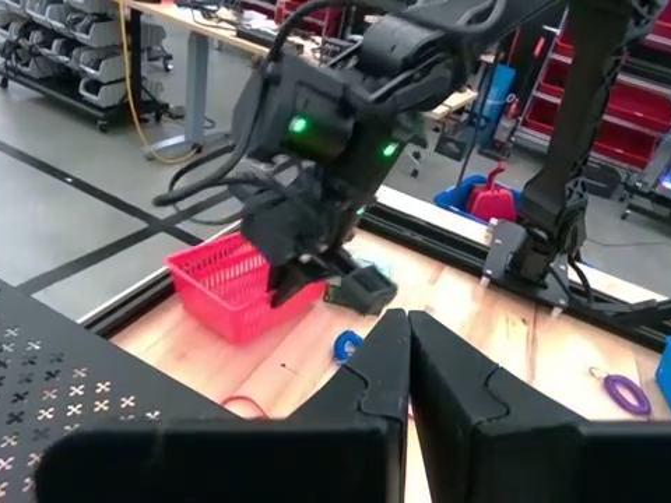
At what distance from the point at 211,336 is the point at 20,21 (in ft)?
10.381

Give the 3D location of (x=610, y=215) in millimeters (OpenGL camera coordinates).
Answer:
(2101, 274, -3310)

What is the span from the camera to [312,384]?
435 mm

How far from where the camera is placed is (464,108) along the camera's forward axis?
2262 millimetres

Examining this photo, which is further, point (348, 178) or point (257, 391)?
point (257, 391)

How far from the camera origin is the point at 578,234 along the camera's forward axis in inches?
22.80

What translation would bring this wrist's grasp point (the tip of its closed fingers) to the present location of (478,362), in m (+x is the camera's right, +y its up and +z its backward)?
(0.006, 0.001, 0.034)

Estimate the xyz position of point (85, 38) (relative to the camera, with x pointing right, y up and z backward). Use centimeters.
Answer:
(-132.4, 113.6, -249.8)

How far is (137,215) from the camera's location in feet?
7.021

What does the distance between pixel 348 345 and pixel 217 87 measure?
11.669 ft

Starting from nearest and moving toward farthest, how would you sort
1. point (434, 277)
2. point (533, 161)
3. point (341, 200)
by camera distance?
point (341, 200)
point (434, 277)
point (533, 161)

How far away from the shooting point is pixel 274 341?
18.64 inches

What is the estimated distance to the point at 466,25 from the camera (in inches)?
12.62

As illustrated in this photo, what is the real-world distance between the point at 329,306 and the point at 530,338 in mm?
259

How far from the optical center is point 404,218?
727 mm

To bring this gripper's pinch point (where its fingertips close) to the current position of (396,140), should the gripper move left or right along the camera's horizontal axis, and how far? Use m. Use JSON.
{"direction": "right", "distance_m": 0.028}

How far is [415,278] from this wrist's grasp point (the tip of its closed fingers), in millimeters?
519

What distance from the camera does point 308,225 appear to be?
0.345 m

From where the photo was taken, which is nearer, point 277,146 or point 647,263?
point 277,146

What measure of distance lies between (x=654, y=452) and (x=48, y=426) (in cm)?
24.6

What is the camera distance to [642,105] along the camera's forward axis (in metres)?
3.432

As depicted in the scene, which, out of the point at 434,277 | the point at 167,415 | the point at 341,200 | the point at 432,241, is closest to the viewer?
the point at 167,415

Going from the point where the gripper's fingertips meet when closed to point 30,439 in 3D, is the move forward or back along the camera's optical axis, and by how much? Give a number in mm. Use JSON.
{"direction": "forward", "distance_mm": 98}

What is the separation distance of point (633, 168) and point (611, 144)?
0.869 feet

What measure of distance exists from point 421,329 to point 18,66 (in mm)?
3582

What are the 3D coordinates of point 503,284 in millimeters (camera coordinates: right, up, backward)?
(239, -46, -625)

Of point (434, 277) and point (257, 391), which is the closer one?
point (257, 391)
